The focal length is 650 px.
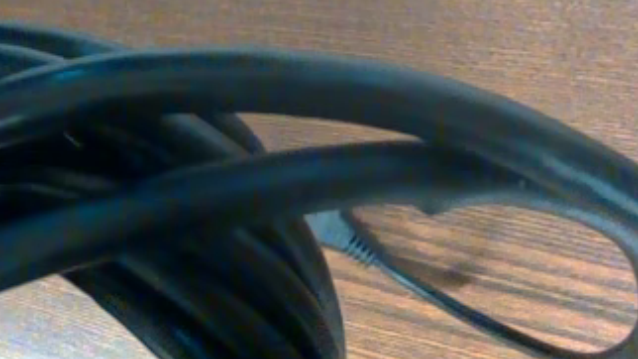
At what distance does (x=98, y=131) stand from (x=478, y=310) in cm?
18.8

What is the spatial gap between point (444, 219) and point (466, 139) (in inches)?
6.93

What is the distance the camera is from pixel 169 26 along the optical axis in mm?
311

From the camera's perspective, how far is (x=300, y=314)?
9.0 centimetres

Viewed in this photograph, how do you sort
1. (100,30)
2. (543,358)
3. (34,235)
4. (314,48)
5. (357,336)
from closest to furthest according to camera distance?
(34,235) < (543,358) < (357,336) < (314,48) < (100,30)

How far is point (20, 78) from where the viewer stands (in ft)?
0.240

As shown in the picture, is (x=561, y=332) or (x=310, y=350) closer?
(x=310, y=350)

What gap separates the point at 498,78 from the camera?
0.833 feet

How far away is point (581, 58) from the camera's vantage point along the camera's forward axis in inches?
9.67

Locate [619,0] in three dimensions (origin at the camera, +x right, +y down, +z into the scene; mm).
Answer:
(115, -68, 246)

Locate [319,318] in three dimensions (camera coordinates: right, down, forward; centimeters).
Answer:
(0.0, 2.0, 9.3)

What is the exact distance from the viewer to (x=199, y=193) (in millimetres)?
73

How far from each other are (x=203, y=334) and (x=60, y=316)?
0.788 feet

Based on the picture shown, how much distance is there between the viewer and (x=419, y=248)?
249 millimetres

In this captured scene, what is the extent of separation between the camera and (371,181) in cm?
7.6

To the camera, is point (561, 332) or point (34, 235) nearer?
point (34, 235)

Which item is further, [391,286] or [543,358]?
[391,286]

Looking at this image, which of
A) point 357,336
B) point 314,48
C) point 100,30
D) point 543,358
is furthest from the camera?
point 100,30

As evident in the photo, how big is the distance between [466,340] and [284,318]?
164 mm

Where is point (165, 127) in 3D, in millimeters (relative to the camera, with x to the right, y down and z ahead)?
(-20, -7, 81)

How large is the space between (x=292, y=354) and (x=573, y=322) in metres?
0.169

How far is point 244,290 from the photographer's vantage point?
3.35 inches
